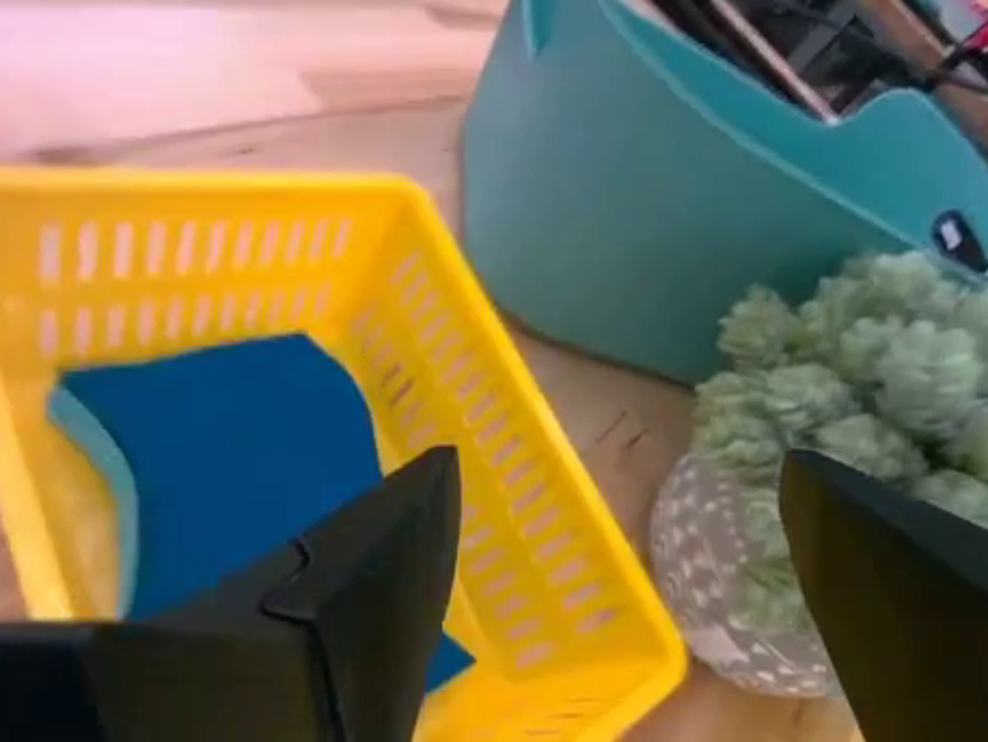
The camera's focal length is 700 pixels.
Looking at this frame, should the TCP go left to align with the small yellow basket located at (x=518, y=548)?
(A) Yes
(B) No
A
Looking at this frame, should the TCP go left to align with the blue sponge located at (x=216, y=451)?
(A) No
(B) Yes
B
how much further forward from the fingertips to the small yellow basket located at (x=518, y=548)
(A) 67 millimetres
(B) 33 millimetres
A
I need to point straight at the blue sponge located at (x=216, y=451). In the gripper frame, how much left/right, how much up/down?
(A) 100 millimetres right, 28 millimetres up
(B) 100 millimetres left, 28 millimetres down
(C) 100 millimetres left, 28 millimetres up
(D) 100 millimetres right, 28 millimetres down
B
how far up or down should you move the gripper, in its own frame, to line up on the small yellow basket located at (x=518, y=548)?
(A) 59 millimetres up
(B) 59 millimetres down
B
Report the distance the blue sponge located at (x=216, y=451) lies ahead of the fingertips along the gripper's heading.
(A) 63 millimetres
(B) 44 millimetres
A
